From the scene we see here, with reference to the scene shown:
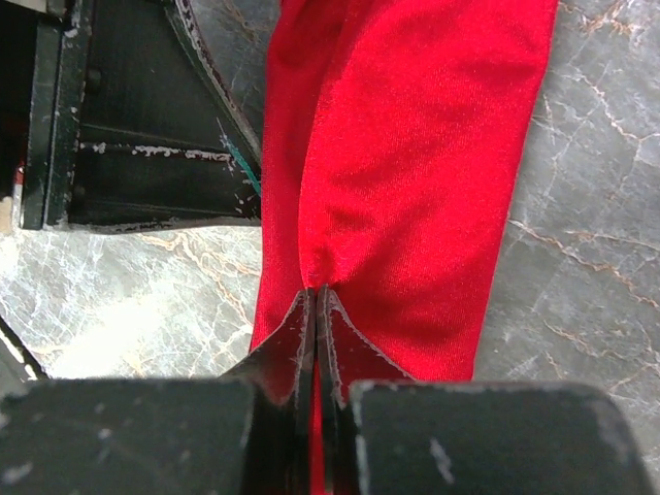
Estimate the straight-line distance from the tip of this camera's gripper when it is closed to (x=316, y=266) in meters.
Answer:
0.012

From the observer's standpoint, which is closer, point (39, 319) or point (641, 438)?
point (641, 438)

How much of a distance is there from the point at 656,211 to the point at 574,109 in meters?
0.043

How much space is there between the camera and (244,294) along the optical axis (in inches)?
7.42

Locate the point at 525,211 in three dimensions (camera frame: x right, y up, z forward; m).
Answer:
(0.068, 0.012, 0.156)

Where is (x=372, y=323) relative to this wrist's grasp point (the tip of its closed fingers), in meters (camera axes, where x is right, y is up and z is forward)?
(0.019, -0.009, 0.006)

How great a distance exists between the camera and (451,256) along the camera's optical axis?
0.152 meters

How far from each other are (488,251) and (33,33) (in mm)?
139

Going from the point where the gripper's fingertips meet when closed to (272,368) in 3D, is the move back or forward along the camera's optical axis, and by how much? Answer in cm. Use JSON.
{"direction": "back", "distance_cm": 6.6}

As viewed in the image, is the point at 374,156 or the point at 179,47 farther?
the point at 374,156

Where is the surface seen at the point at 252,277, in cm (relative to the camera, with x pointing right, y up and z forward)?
(-3.3, -1.3, 18.7)

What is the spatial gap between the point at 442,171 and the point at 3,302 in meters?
0.225

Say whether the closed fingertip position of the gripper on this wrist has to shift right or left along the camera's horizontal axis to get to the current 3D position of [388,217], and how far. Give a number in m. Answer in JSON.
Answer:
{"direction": "right", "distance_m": 0.024}

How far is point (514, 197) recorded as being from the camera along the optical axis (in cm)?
15.6

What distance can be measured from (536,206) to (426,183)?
40 millimetres

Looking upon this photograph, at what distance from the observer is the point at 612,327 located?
155 mm

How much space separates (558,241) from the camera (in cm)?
15.5

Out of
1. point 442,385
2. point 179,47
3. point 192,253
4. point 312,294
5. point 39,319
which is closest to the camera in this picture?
point 442,385

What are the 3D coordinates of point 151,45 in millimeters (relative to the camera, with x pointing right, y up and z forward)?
(-47, 53, 115)

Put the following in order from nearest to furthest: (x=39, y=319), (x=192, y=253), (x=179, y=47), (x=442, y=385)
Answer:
1. (x=442, y=385)
2. (x=179, y=47)
3. (x=192, y=253)
4. (x=39, y=319)

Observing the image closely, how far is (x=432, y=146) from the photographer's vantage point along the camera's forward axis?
14.9 cm

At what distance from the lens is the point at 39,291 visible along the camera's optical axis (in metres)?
0.216

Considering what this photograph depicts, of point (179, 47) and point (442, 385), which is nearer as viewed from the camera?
point (442, 385)

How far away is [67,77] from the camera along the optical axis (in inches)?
3.84

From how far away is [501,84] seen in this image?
0.468 ft

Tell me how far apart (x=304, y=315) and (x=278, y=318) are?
0.046 m

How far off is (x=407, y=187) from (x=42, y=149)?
0.345 ft
